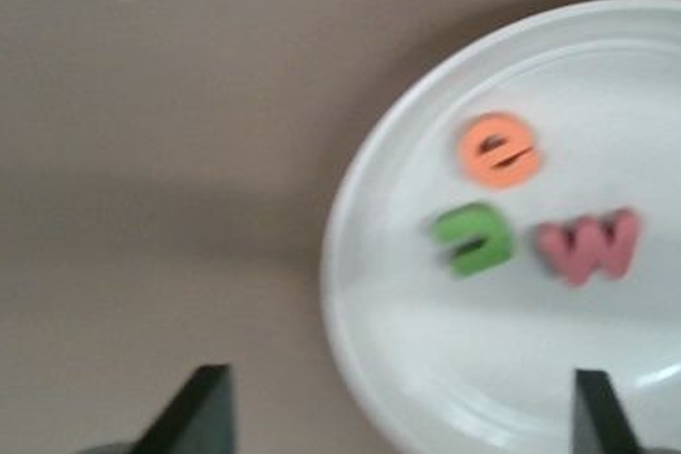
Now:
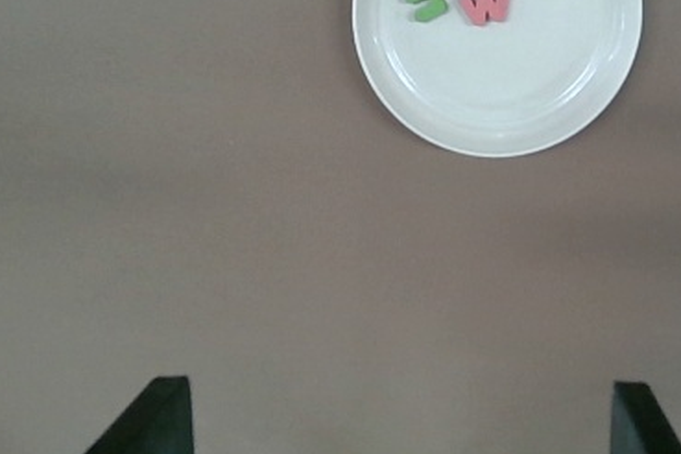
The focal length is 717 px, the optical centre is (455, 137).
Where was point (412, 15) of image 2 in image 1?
[445, 259]
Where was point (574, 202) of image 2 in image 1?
out of view
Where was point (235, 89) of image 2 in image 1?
[113, 367]
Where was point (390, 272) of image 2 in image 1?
out of view
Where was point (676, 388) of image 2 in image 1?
out of view
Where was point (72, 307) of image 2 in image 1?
out of view
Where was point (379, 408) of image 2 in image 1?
out of view
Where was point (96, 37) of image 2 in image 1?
out of view
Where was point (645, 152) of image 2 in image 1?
out of view
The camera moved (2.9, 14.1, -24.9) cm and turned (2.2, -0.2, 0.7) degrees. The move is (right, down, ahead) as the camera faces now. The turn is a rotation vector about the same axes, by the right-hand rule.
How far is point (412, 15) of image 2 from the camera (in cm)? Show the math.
Match in image 1: (445, 259)
Lens distortion: small
Corrected for the turn = (445, 259) rotated by (-2.2, 0.2, -0.7) degrees = (449, 288)
Parallax in y = 288 - 15 = 273 px
Pixels from centre = 288 - 137 = 151 px
Depth = (focal length × move down - pixels from centre × move ahead) / parallax = (717 × 14.1 - 151 × (-24.9)) / 273 = (10109.7 - (-3759.9)) / 273 = 13869.6 / 273 = 50.8 cm
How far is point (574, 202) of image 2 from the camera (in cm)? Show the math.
Match in image 1: out of view, so can't triangulate
Depth ≈ 55.2 cm
